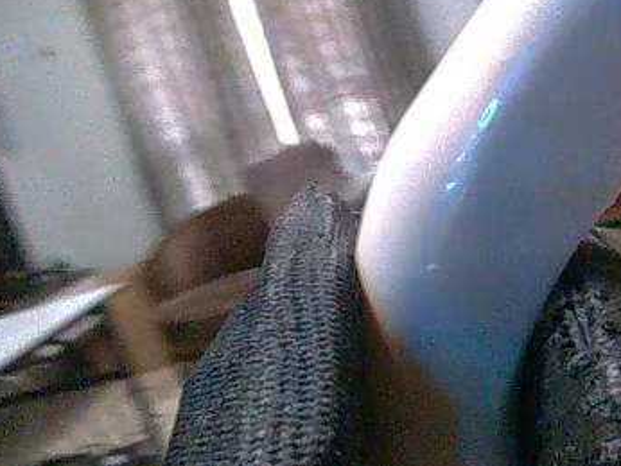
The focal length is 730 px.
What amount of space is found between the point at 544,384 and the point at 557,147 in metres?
0.022

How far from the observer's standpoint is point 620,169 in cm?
7.0

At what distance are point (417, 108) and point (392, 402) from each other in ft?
0.100

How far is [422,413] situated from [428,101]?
32 mm

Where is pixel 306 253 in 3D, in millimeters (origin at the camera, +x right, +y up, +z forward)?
(0, -2, 75)

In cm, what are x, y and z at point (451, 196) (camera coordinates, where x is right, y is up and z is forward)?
(1.3, 0.3, 6.9)

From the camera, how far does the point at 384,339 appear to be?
2.90 inches

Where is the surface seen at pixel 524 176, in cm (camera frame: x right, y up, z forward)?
(2.0, 0.5, 6.8)

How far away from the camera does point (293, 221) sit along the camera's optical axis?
84mm

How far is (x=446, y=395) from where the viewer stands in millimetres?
74

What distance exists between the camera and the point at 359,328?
0.071m

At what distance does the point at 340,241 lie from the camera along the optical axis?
78mm

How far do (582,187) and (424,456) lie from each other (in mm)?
32

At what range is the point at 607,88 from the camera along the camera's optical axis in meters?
0.066

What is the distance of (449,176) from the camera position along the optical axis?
0.069m

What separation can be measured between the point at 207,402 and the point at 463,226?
28 millimetres

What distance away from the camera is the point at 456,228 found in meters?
0.069

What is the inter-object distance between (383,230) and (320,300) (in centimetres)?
1.1
